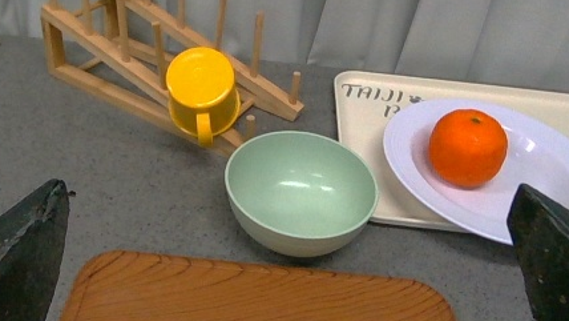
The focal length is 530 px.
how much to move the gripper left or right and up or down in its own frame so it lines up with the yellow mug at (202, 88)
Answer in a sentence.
Move 40 mm left and 177 mm down.
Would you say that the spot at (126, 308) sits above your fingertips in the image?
No.
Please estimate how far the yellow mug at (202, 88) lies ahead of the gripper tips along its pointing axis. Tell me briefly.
Approx. 371 mm.
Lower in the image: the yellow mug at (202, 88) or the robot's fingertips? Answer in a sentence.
In the image, the robot's fingertips appear lower than the yellow mug at (202, 88).
